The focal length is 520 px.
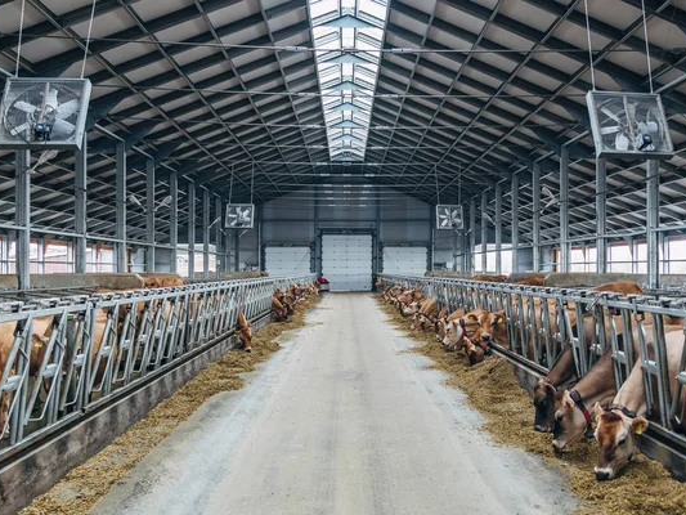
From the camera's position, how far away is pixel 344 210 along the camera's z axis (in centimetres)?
4022

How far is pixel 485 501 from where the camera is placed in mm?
3565

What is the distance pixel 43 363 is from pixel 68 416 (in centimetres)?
56

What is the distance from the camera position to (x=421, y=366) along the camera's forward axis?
8.65 meters

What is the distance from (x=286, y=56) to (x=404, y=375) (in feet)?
41.7

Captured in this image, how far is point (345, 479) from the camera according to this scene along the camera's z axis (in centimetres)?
392

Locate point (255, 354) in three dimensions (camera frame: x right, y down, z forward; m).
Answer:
(-1.61, 1.79, 9.61)

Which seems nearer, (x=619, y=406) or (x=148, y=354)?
(x=619, y=406)

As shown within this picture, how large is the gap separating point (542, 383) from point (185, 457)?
3.27 m

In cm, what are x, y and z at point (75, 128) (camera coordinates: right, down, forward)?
(-382, -185, 749)

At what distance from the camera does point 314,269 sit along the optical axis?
39.6 metres

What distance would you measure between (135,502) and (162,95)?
15.3m

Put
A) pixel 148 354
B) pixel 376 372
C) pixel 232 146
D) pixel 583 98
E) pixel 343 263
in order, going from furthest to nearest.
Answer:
1. pixel 343 263
2. pixel 232 146
3. pixel 583 98
4. pixel 376 372
5. pixel 148 354

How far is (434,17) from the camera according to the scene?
13802mm

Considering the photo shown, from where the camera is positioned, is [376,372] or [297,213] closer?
[376,372]

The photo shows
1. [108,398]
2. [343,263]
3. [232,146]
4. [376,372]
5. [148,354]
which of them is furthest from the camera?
[343,263]

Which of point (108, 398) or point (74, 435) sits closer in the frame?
point (74, 435)

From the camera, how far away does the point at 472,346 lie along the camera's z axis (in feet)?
26.5

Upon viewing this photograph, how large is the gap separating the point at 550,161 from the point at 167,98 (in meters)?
16.0

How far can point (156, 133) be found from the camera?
65.6ft

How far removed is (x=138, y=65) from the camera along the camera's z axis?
44.8 ft

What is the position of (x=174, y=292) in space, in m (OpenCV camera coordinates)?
(-2.22, 0.47, 6.89)

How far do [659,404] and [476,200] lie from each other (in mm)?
34715
